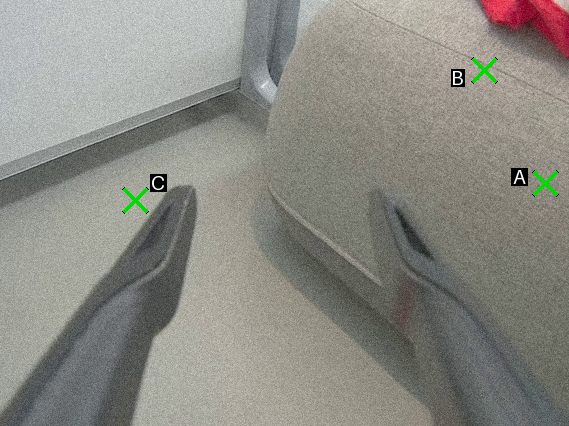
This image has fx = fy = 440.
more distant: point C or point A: Point C.
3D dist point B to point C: 44 cm.
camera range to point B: 30 cm.
